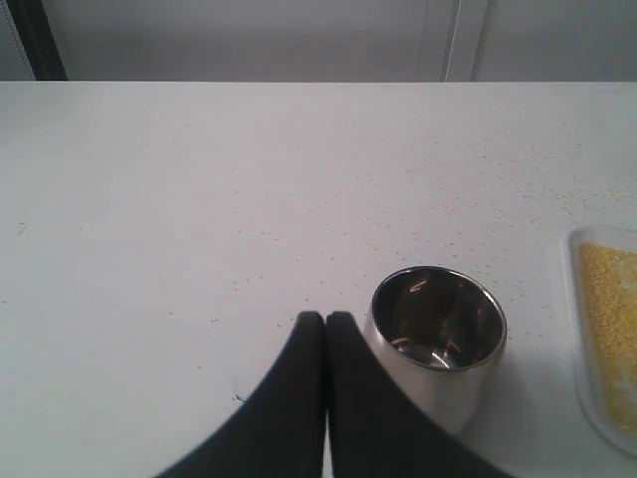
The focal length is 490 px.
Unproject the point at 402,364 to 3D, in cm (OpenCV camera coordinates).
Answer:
(4.0, 6.9, 23.0)

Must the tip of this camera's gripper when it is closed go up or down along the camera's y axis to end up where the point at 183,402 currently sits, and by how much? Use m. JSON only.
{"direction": "down", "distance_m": 0.074}

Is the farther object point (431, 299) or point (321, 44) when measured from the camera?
point (321, 44)

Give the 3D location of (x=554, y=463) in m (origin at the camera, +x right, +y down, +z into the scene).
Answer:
(0.125, 0.129, 0.259)

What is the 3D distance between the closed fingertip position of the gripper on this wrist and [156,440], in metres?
0.19

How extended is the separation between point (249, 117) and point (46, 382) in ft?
1.19

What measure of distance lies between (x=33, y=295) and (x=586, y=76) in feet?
3.48

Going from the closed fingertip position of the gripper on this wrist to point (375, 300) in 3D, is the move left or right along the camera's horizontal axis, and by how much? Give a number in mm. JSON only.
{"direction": "right", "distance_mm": 30}

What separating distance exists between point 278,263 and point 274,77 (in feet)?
2.25

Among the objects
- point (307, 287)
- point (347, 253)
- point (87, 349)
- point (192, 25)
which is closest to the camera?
point (87, 349)

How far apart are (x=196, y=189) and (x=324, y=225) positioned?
5.07 inches

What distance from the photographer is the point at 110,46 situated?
0.93 meters

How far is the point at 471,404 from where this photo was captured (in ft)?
0.80

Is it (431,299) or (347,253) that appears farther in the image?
(347,253)

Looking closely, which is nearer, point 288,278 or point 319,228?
point 288,278

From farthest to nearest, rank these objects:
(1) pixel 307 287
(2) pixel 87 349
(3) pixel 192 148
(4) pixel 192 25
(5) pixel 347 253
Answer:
(4) pixel 192 25
(3) pixel 192 148
(5) pixel 347 253
(1) pixel 307 287
(2) pixel 87 349

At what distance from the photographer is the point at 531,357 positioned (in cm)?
31.2

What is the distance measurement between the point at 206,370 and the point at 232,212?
159 mm

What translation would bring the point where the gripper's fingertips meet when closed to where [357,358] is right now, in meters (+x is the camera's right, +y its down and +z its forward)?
(0.006, -0.005, -0.028)

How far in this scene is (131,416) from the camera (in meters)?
0.28

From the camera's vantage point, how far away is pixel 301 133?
21.34 inches

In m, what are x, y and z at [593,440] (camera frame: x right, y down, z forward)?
(0.151, 0.122, 0.269)

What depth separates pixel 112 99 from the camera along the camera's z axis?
0.60 m

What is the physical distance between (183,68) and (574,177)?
747 millimetres

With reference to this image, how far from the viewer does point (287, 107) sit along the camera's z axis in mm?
597

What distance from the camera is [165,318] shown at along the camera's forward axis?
0.33 metres

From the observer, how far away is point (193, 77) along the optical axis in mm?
974
